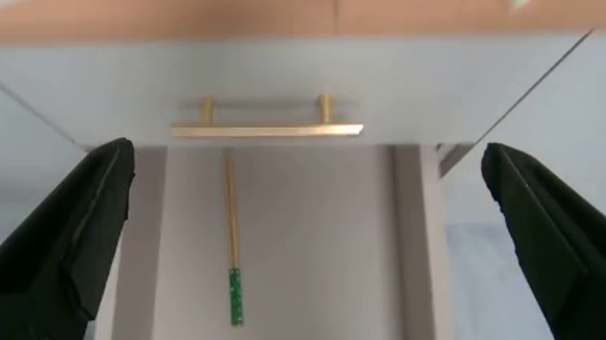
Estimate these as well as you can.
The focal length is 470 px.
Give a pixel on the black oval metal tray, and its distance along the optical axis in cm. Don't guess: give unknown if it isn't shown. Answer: unknown
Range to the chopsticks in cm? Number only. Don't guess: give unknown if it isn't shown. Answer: 59.9
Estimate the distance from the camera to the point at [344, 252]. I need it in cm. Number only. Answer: 59.3
